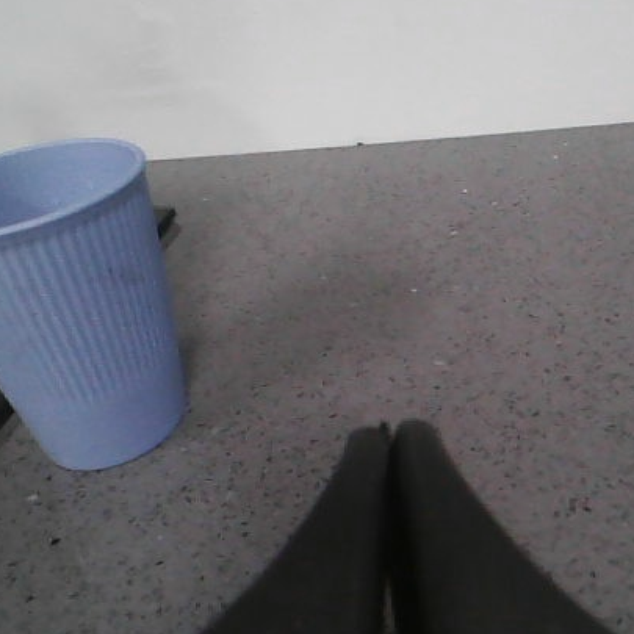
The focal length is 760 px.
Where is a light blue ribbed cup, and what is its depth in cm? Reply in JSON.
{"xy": [35, 241], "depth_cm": 23.2}
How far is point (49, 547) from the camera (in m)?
0.26
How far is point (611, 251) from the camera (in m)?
0.39
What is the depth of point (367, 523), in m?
0.08
